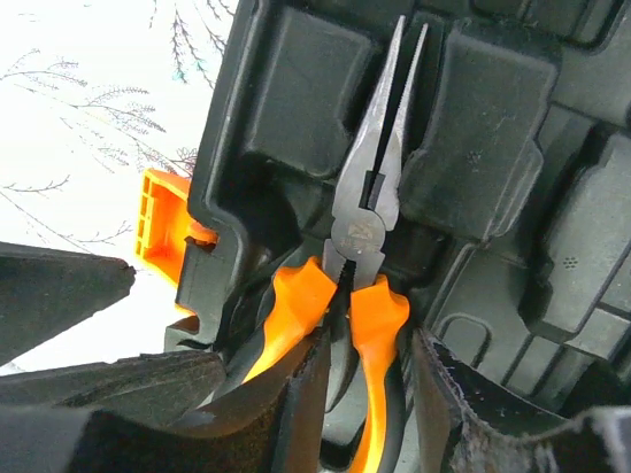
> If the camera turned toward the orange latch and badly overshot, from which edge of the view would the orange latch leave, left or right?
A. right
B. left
A
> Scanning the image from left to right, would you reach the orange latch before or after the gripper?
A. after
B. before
B
